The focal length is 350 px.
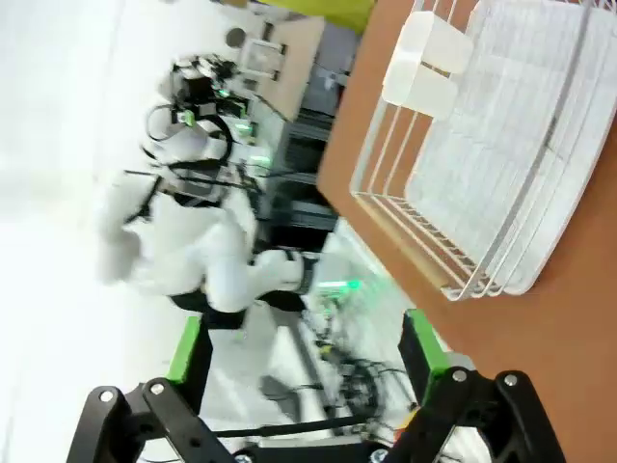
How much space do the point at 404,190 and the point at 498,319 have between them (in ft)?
1.108

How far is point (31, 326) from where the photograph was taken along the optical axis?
87.91 inches

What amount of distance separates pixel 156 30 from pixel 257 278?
3703 mm

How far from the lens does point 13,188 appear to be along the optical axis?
11.195 ft

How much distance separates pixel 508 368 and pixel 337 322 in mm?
625

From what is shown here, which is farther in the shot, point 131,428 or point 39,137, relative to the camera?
point 39,137

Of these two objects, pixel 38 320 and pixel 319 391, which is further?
pixel 38 320

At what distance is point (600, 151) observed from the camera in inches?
12.16

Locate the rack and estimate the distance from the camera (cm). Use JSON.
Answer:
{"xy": [501, 174], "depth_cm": 46.3}

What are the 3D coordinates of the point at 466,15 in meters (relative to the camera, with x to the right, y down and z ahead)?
(0.305, -0.432, 0.533)

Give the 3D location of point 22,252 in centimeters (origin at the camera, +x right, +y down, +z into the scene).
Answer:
(-303.9, 14.7, 280.9)

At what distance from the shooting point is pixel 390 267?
70.9 cm

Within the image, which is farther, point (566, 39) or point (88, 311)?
point (88, 311)

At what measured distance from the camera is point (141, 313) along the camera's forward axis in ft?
9.169

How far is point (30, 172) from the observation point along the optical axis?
3421 millimetres

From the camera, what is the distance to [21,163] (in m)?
3.313

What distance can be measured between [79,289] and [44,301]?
0.370 m

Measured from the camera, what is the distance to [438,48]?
42.3cm

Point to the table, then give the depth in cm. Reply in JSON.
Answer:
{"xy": [578, 338], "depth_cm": 32.3}
